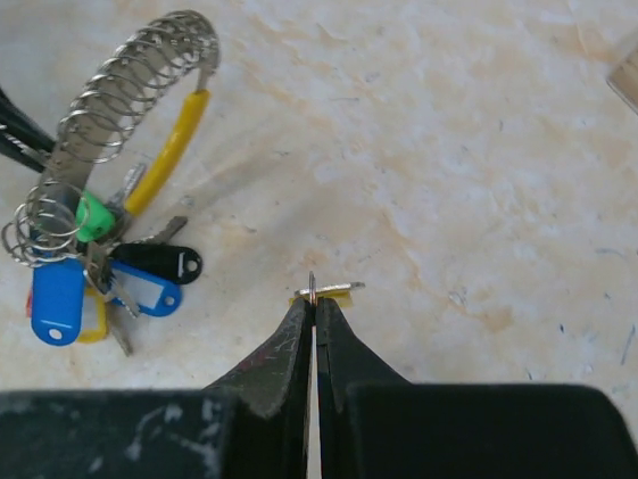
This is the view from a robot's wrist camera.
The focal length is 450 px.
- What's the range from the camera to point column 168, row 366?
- 25 centimeters
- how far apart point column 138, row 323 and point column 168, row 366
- 3 centimeters
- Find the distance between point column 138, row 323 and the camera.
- 25 centimeters
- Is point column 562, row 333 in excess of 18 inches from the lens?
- no
